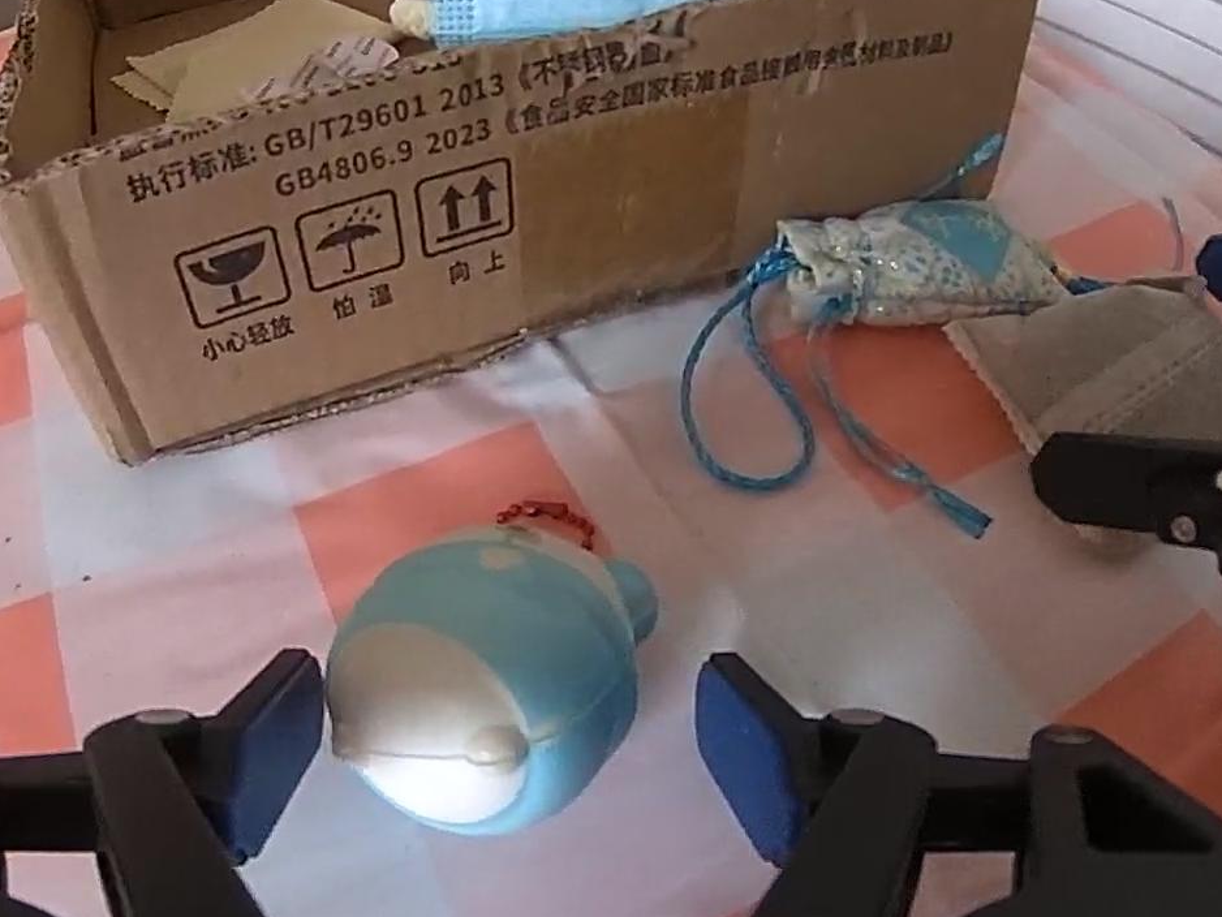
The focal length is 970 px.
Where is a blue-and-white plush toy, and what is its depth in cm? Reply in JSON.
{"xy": [480, 674], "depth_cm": 12.2}
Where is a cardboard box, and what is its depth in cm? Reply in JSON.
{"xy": [270, 262], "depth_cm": 18.2}
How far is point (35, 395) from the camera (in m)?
0.227
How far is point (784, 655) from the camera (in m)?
0.171
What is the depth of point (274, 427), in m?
0.211
